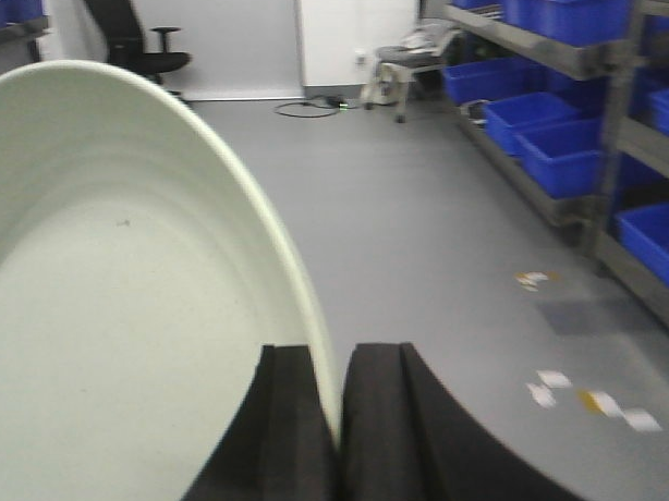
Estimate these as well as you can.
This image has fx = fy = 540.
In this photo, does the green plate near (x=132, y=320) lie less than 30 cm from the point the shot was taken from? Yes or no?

yes

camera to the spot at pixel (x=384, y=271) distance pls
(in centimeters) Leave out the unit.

200.2

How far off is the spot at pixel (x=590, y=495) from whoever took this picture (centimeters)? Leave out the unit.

119.8

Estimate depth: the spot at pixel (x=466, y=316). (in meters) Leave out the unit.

1.743

